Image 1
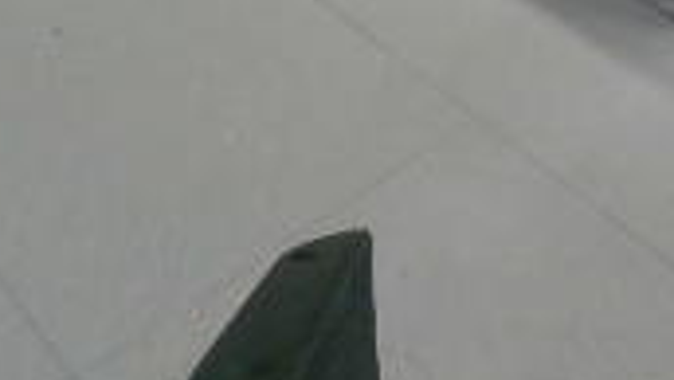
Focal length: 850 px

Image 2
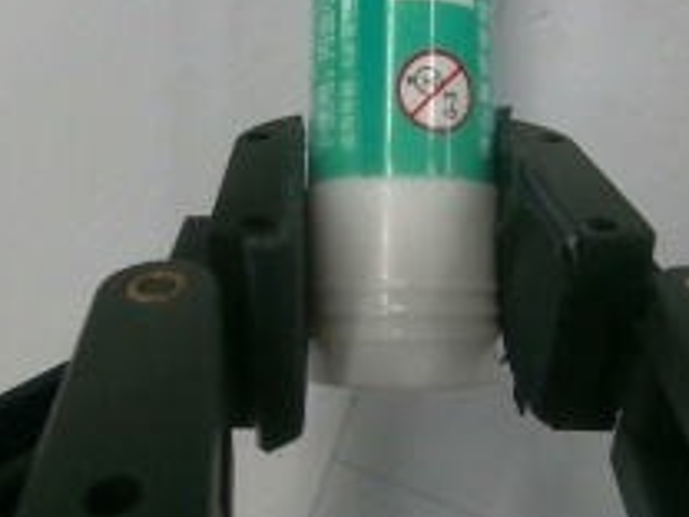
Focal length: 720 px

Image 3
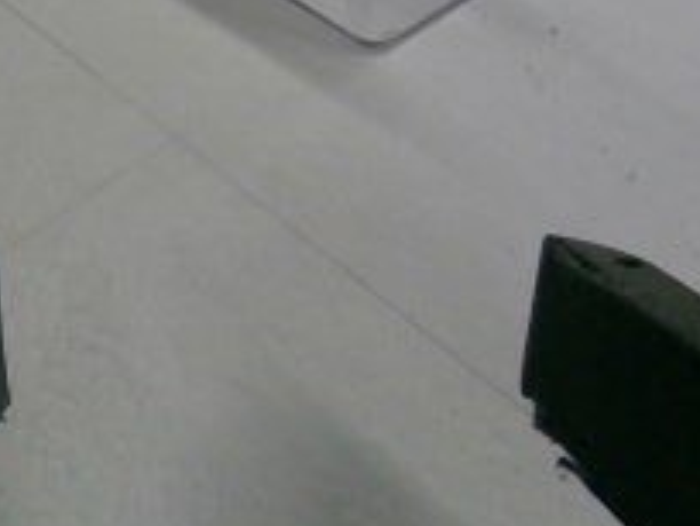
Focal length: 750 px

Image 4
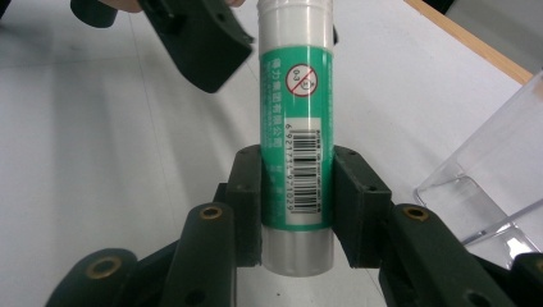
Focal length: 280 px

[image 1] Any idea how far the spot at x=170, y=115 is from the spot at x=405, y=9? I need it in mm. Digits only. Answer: 61
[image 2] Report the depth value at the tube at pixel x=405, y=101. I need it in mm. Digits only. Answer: 84
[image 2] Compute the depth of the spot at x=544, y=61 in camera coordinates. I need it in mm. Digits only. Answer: 137
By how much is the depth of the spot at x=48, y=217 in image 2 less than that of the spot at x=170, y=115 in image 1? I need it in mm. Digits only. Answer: 48
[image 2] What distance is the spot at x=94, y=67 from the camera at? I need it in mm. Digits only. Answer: 149
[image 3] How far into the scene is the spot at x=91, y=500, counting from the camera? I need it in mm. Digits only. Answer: 124
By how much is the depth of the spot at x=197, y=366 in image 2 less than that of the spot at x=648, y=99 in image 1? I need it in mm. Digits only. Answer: 117
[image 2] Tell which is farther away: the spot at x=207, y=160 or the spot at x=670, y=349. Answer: spot at x=207, y=160
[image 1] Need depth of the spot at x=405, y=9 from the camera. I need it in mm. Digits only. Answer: 212
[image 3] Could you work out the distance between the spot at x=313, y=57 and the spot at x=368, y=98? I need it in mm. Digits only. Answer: 20
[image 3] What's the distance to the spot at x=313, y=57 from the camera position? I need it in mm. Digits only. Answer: 201
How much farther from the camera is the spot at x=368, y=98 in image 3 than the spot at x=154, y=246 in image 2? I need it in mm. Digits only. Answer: 51
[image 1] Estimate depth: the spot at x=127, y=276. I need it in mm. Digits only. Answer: 167
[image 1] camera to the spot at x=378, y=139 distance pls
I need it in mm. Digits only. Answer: 184
